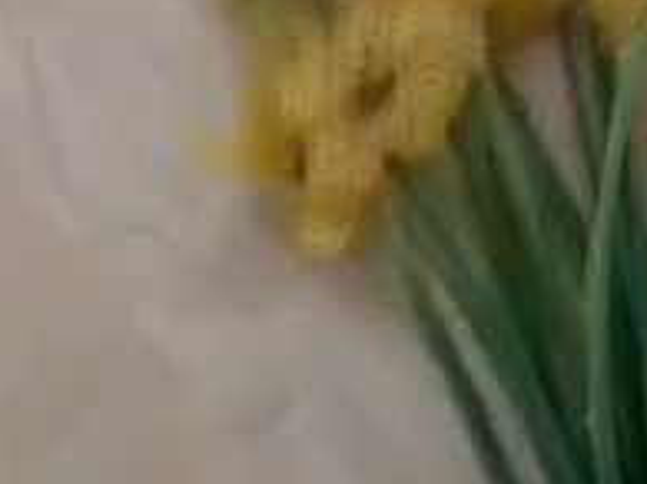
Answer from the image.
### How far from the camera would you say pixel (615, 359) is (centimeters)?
around 16.2 cm

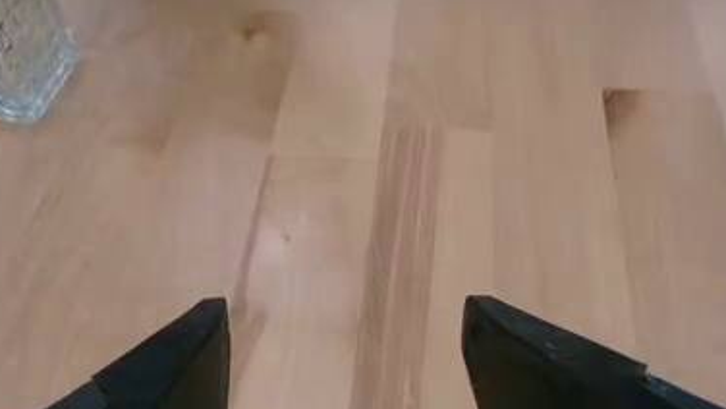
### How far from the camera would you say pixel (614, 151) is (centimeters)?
around 27.3 cm

